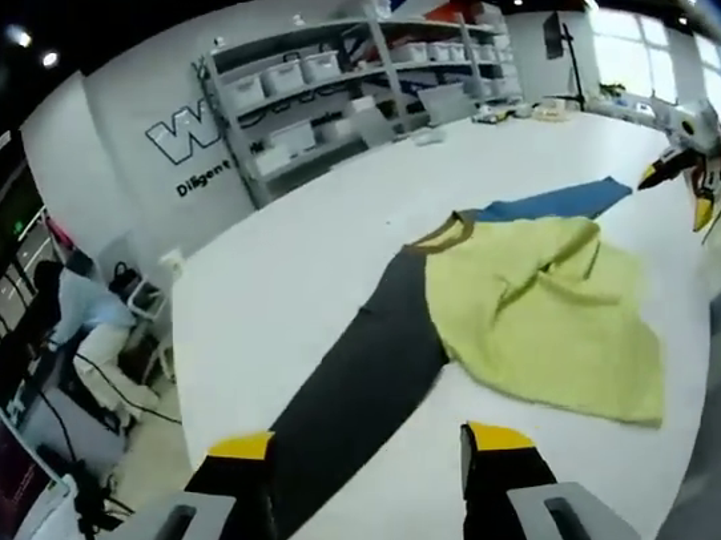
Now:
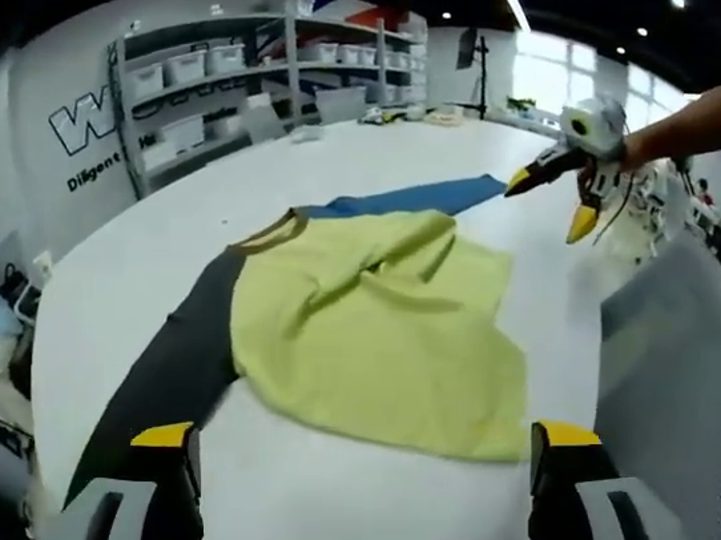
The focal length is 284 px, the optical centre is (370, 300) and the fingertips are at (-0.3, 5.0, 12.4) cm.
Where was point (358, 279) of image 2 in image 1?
[535, 278]
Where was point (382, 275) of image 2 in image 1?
[553, 275]
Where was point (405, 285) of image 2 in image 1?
[571, 283]
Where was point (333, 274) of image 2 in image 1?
[517, 274]
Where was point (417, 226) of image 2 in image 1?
[573, 231]
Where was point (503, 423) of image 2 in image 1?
[651, 395]
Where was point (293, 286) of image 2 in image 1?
[486, 284]
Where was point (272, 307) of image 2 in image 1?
[473, 302]
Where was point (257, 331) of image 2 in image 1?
[467, 322]
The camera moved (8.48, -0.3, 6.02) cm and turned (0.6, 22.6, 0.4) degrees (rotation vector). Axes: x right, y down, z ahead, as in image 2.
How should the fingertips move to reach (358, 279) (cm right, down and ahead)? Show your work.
Same point in image 1: (535, 278)
Lens distortion: too large to triangulate
Depth ≈ 30.4 cm
Right of the camera = (x − centre x) × depth / focal length = (358 − 370) × 30.4 / 284 = -1.3 cm
Down from the camera = (y − centre y) × depth / focal length = (279 − 300) × 30.4 / 284 = -2.2 cm
From the fingertips = (right, down, depth) − fingertips = (-1.3, -2.2, 30.4) − (-0.3, 5.0, 12.4) = (-1.0, -7.2, 18.0) cm
Between the fingers? no
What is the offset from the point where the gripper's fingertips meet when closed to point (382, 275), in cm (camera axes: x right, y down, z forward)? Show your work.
Same point in image 1: (553, 275)
Lens distortion: too large to triangulate
Depth ≈ 30.5 cm
Right of the camera = (x − centre x) × depth / focal length = (382 − 370) × 30.5 / 284 = 1.3 cm
Down from the camera = (y − centre y) × depth / focal length = (275 − 300) × 30.5 / 284 = -2.7 cm
From the fingertips = (right, down, depth) − fingertips = (1.3, -2.7, 30.5) − (-0.3, 5.0, 12.4) = (1.6, -7.7, 18.1) cm
Between the fingers? no
